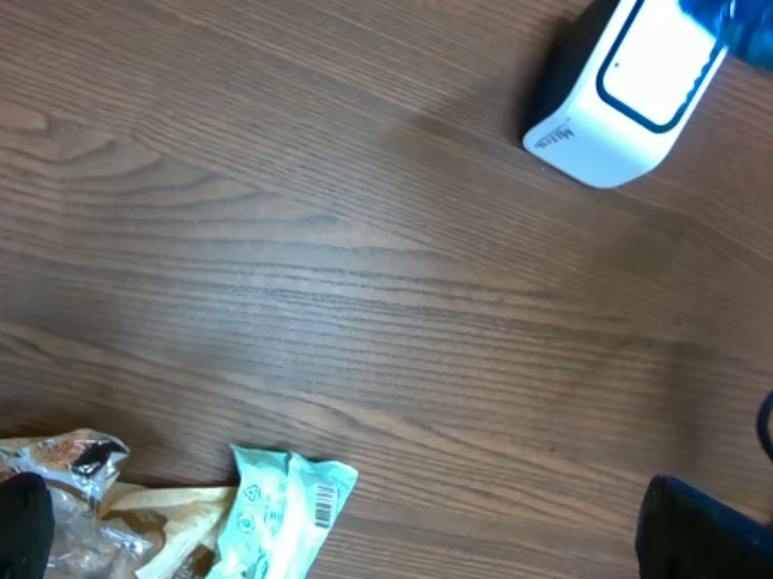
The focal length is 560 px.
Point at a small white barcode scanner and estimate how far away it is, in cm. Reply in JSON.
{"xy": [635, 59], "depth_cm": 36.4}
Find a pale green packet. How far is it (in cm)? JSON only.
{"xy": [295, 490], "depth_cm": 32.7}
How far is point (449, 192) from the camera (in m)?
0.406
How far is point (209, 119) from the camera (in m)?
0.356
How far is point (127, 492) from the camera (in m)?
0.331
